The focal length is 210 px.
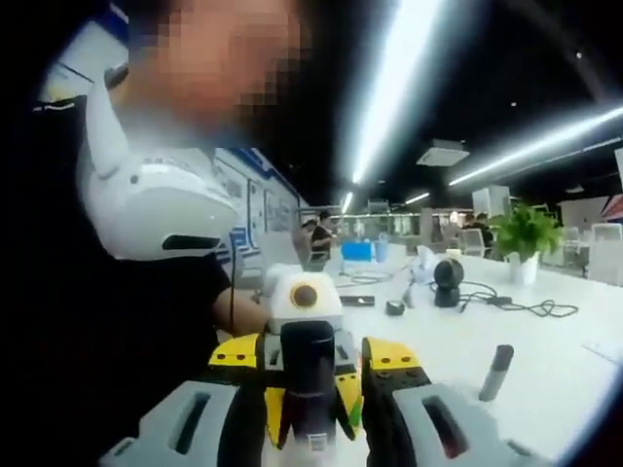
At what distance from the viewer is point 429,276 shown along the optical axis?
28.90 inches

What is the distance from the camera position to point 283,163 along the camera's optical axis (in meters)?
4.171

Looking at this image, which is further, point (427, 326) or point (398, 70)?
point (398, 70)

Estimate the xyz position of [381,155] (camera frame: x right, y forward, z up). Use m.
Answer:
(1.194, 3.751, 1.685)

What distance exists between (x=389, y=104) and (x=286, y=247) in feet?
6.959

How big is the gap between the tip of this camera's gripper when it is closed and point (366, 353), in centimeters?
4.3

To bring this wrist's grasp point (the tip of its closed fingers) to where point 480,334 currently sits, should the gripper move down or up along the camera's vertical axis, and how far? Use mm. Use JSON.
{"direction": "down", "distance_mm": 144}

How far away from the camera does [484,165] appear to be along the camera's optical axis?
10.155 feet

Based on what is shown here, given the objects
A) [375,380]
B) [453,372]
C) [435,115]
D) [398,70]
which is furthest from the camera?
[435,115]

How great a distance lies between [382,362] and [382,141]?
376.0 centimetres

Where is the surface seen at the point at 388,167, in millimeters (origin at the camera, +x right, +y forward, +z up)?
(1548, 4343, 1643)

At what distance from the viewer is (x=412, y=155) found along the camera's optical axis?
11.744 feet

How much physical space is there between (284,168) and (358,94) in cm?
263.3

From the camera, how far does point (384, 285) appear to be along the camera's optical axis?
0.791 m

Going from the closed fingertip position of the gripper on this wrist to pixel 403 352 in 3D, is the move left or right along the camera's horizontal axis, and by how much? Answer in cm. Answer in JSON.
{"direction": "right", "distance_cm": 2.7}

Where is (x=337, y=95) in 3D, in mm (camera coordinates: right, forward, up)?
(195, 2060, 1750)

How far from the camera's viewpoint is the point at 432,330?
0.378 metres

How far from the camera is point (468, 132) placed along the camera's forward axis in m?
2.345

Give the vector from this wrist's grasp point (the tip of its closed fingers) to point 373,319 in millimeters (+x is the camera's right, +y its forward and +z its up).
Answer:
(121, 358, -148)

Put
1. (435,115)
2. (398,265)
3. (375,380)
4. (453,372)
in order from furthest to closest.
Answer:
(435,115) > (398,265) > (453,372) > (375,380)

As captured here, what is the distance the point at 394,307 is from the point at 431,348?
0.188 metres

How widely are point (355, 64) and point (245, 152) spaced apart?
1815 millimetres

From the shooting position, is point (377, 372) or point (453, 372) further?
point (453, 372)

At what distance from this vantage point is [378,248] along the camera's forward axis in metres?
1.415

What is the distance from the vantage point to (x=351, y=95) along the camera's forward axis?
6.668 ft

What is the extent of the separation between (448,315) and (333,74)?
2.326 meters

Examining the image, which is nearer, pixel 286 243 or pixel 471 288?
pixel 471 288
